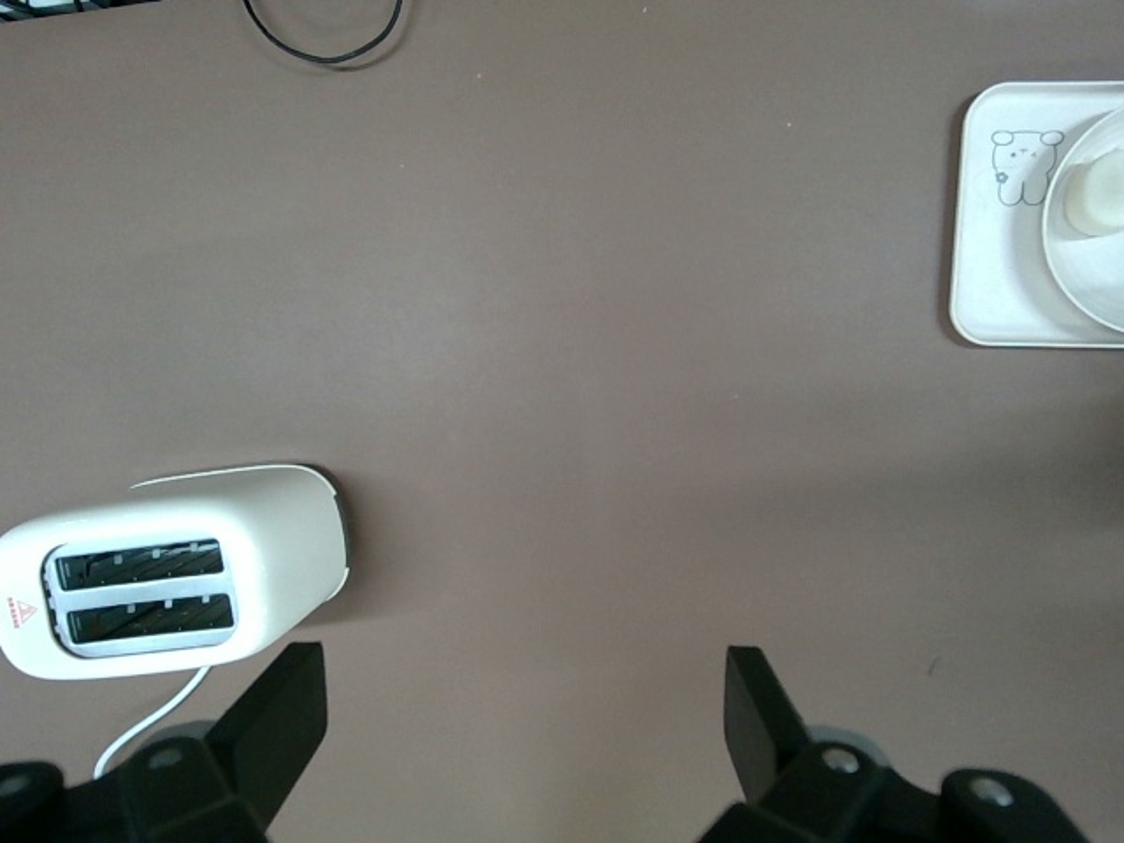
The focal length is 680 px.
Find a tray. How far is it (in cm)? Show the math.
Location: (993, 264)
Edge pixels: (1037, 83), (1037, 345)
Size in the image = 345 − 83 = 262 px
Physical size ≈ 22.0 cm
Depth = focal length × physical size / size in the image = 680 × 22.0 / 262 = 57.1 cm
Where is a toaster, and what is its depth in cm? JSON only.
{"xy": [167, 569], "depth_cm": 54.4}
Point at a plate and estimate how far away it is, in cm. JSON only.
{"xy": [1089, 283], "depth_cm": 58.4}
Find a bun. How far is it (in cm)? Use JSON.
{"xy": [1098, 192], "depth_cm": 53.8}
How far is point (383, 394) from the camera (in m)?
0.631
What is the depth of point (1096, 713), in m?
0.624
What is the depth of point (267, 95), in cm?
61.0
